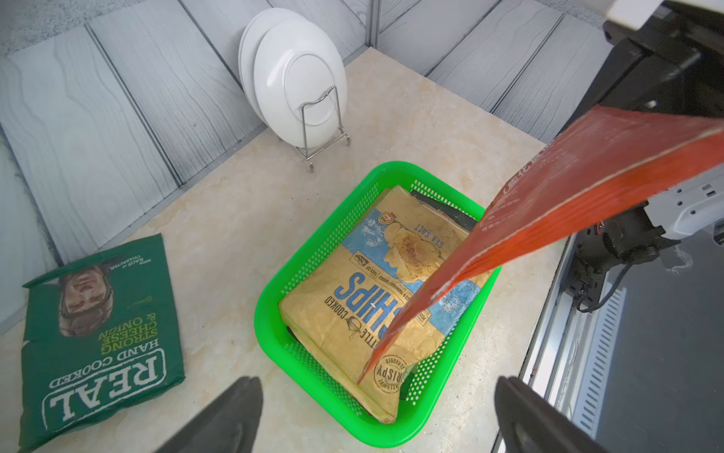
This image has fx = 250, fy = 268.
Going 0.12 m along the direction the fingers point: short of the basket near [275, 297] still? Yes or no? Yes.
Which way must you shift to be aligned with the basket near [275, 297]: left or right? Left.
